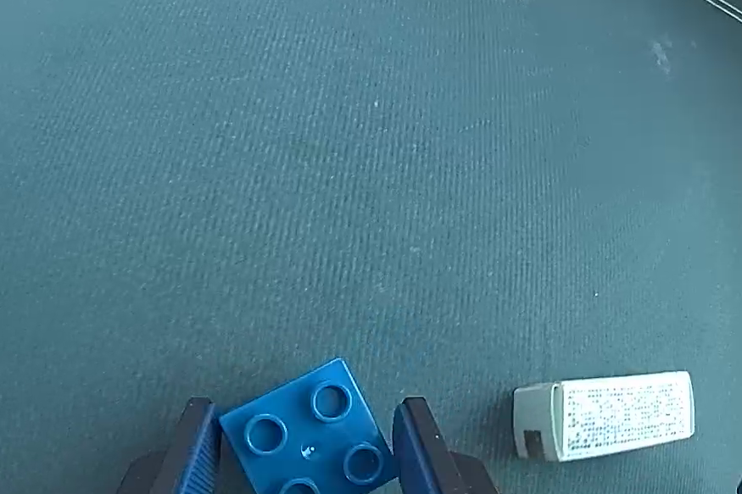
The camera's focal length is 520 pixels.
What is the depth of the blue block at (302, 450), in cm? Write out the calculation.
Real size ~ 3.1 cm
Edge pixels: (248, 479), (372, 415)
Apparent size = sqrt((372 - 248)**2 + (479 - 415)**2) = 140 px
Distance = focal length * real size / apparent size = 520 * 3.1 / 140 = 11.5 cm
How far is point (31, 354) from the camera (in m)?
0.135
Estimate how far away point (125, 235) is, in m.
0.150
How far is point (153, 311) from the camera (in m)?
0.145
